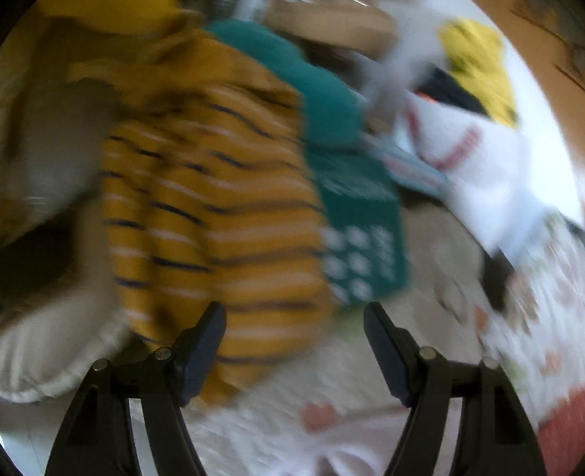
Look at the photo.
(1) camera to the point at [400, 266] distance pls
Solution: 32.9 centimetres
(2) How much extra depth does the point at [303, 400] have over the point at [245, 351]?
Solution: 5.3 centimetres
(3) From the camera, how far is the point at [193, 238]?
Solution: 16.1 centimetres
(4) Find the distance between the point at [291, 46] and the camera.
Solution: 25.9 centimetres
